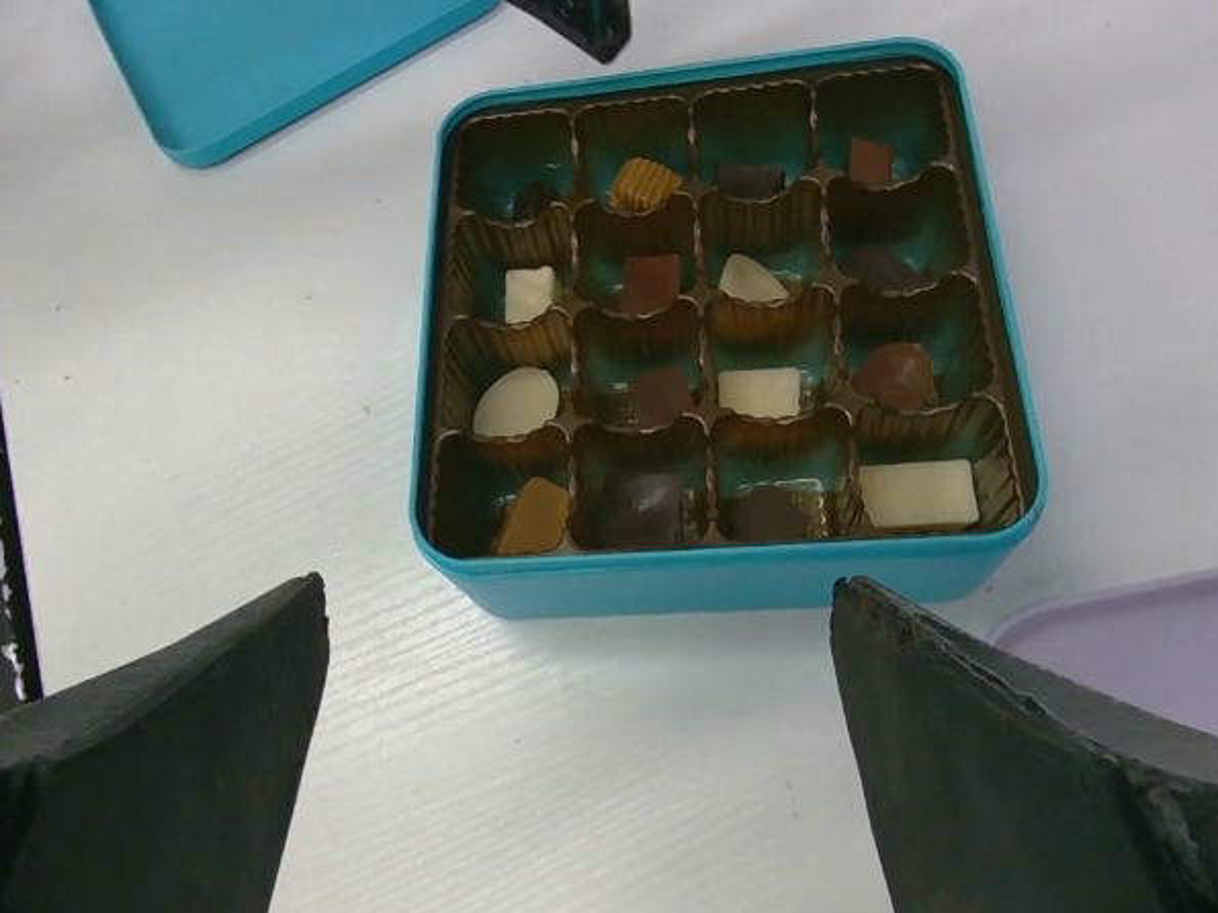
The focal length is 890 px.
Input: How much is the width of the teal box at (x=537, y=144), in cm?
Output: 18.2 cm
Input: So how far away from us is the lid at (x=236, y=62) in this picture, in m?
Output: 0.432 m
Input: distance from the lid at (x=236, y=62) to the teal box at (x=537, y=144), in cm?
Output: 20.0 cm
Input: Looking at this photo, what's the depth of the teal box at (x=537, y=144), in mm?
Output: 332 mm
